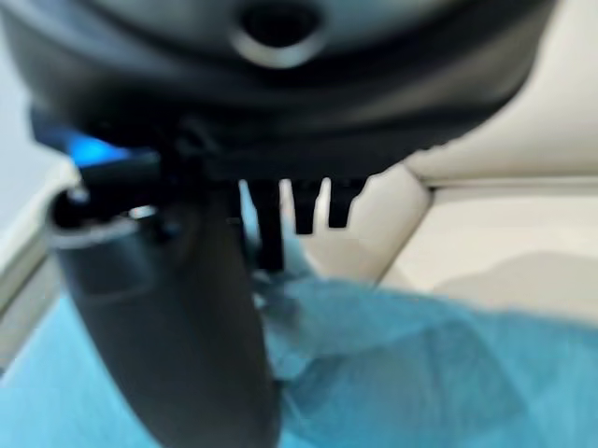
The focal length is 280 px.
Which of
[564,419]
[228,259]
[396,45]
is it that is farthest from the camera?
[564,419]

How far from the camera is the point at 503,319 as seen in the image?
0.124 metres

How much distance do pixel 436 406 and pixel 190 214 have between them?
10.7 centimetres

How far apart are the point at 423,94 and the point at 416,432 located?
10.6 cm

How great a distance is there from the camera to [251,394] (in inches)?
2.96

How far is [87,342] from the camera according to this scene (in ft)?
0.411

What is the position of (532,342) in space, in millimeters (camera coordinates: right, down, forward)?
(97, 45, 117)

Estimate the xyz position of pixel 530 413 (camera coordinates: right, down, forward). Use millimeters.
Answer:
(84, 65, 102)

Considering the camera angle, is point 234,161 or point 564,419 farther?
point 564,419

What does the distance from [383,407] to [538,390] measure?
0.062 meters

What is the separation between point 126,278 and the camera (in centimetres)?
5.0

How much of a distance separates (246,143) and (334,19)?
0.024m

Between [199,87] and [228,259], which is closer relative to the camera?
[199,87]

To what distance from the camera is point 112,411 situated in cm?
11.0

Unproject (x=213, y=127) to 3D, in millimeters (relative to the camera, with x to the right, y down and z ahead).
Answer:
(-15, -19, 49)

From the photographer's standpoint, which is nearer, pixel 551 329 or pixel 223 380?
pixel 223 380

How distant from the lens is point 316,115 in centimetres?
4.9

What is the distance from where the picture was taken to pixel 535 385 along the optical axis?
106 mm

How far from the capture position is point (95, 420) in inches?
4.29

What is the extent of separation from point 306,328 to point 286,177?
6.4 centimetres

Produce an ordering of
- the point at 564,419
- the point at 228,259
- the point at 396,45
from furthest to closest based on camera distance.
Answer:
the point at 564,419
the point at 228,259
the point at 396,45

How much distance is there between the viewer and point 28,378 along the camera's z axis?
0.392 ft

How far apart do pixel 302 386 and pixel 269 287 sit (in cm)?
3.6
